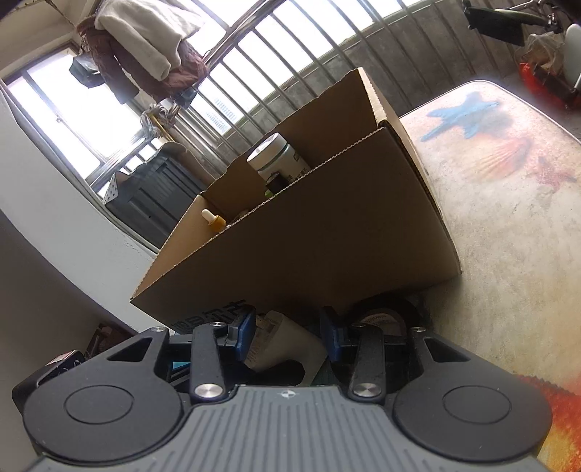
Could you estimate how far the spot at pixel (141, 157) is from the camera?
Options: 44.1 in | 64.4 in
64.4 in
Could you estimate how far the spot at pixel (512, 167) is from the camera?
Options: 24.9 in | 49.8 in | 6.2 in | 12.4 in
6.2 in
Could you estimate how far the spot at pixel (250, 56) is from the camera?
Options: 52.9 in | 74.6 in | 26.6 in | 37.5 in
52.9 in
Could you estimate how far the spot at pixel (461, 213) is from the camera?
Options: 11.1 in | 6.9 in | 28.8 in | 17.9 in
6.9 in
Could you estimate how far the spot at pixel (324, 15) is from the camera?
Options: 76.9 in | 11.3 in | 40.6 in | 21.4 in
40.6 in
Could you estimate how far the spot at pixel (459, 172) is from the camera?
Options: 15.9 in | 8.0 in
8.0 in
